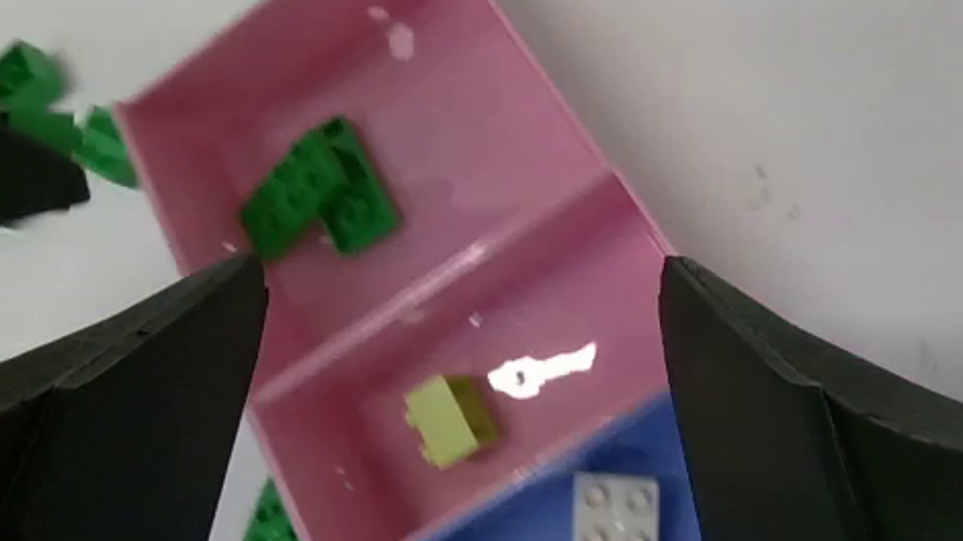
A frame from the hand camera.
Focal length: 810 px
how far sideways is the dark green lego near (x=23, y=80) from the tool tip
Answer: 10.0 inches left
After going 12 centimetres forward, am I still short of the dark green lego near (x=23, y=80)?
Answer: yes
